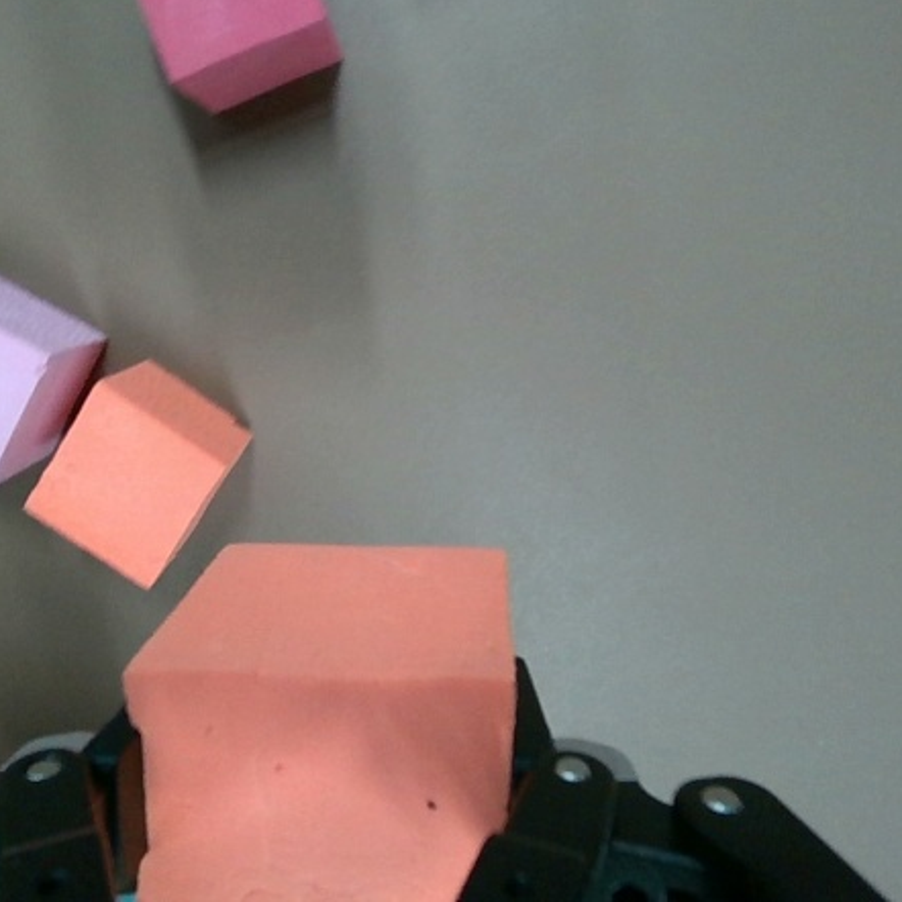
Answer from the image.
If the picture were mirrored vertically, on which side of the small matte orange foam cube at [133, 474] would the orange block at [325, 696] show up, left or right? right
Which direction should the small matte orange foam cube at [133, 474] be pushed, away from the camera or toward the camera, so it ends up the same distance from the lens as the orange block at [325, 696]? toward the camera
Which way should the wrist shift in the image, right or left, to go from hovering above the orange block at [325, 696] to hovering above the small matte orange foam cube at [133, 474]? left
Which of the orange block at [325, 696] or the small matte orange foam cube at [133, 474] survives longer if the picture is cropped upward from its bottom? the small matte orange foam cube
